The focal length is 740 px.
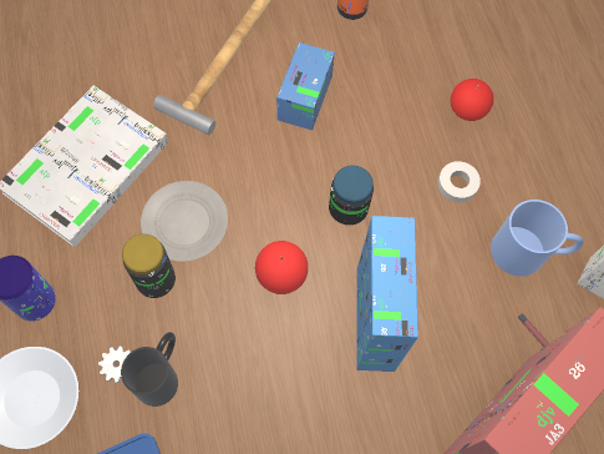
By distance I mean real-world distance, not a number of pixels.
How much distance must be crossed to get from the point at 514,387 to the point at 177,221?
1.872ft

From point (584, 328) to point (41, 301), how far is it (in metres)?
0.745

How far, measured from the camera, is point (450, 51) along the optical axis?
4.401 ft

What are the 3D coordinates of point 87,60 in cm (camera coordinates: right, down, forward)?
(-38.7, -30.0, 131.7)

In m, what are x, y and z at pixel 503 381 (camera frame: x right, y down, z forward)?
(0.299, 0.228, 1.119)

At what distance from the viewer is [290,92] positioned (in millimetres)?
1214

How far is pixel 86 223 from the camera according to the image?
3.835ft

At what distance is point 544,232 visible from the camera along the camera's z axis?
117.5 cm

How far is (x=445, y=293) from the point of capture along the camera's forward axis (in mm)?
1168

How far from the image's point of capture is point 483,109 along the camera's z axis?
1239mm

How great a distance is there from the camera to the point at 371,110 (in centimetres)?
129.1

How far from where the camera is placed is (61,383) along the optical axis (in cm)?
109.2

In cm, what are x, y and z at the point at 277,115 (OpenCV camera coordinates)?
(-4.3, -19.1, 126.3)

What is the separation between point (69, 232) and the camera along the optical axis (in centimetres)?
115.8
